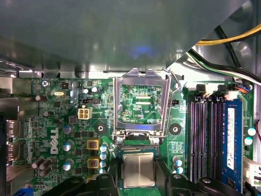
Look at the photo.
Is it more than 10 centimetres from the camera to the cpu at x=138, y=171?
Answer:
Yes.
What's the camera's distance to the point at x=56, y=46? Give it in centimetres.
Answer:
About 9.0 centimetres.
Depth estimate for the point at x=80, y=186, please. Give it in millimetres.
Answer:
About 95 millimetres.
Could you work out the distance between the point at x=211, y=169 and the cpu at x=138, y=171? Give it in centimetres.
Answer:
About 7.1 centimetres.
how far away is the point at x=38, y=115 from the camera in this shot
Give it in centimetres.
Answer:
About 16.2 centimetres.
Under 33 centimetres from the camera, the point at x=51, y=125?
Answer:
Yes.
